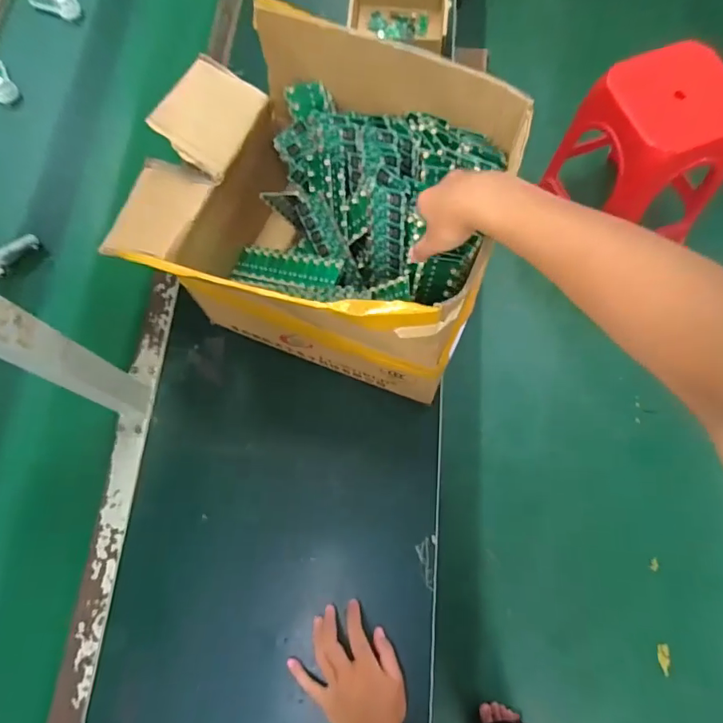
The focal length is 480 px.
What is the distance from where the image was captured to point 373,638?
0.56m

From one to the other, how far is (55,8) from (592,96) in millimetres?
1151

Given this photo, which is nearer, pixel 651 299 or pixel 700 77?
pixel 651 299

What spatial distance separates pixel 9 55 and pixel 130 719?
3.581 feet

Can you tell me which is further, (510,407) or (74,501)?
(510,407)

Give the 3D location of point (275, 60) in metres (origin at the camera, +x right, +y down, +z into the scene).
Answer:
(-0.101, -0.358, 0.612)

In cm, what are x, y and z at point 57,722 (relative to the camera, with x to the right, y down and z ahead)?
(-34.8, 41.7, 55.4)

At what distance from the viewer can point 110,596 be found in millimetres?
603

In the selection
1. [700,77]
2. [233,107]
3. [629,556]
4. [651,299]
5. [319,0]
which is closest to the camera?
[651,299]

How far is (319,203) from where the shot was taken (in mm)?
641

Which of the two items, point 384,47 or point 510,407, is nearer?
point 384,47

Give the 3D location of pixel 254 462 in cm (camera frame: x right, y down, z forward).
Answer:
(-14.2, 13.7, 65.1)

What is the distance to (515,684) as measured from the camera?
4.277ft

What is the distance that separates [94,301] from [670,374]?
772mm

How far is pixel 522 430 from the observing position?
55.35 inches

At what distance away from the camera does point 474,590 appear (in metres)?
1.25

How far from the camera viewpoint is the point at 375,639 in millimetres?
559

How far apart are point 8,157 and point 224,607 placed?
0.87m

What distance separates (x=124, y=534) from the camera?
2.081 feet

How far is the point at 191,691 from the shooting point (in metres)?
0.56

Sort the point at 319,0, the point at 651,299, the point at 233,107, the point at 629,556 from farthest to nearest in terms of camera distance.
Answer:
the point at 629,556
the point at 319,0
the point at 233,107
the point at 651,299

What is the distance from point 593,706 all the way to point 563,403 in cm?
82.2

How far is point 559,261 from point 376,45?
381mm
